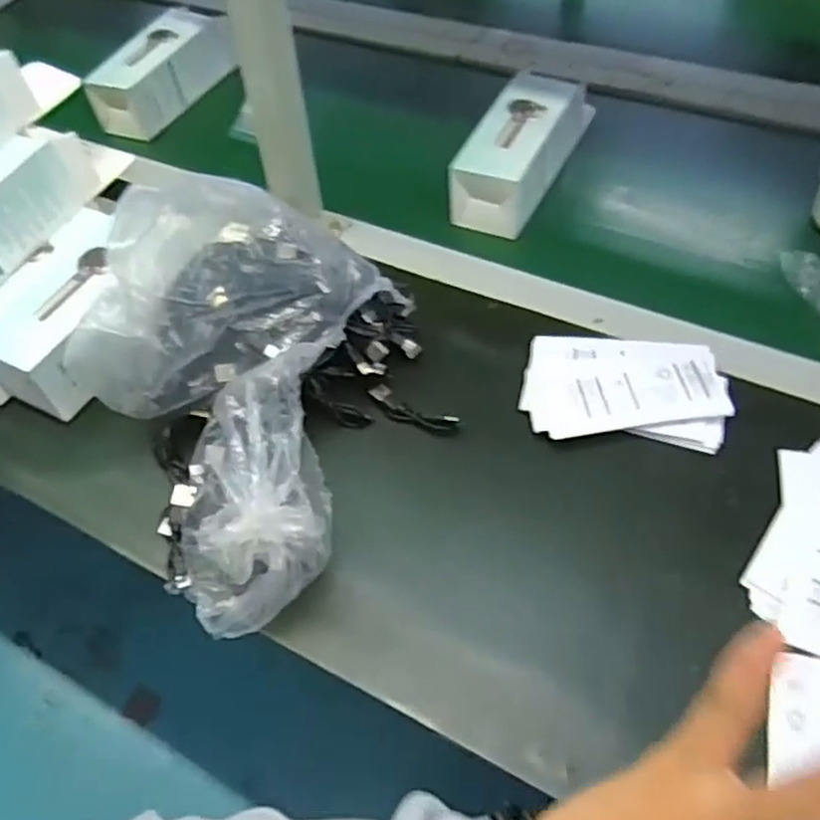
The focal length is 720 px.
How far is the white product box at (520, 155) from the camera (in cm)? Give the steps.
Endpoints: (561, 79), (466, 229)
Physical span ~ 16.3 cm
Span in pixels = sqrt((561 - 466)**2 + (229 - 79)**2) = 178 px
Depth = focal length * physical span / span in pixels = 720 * 16.3 / 178 = 65.9 cm
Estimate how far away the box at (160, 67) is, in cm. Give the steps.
Endpoints: (100, 125), (226, 17)
Physical span ~ 18.4 cm
Span in pixels = sqrt((226 - 100)**2 + (125 - 17)**2) = 166 px
Depth = focal length * physical span / span in pixels = 720 * 18.4 / 166 = 79.8 cm
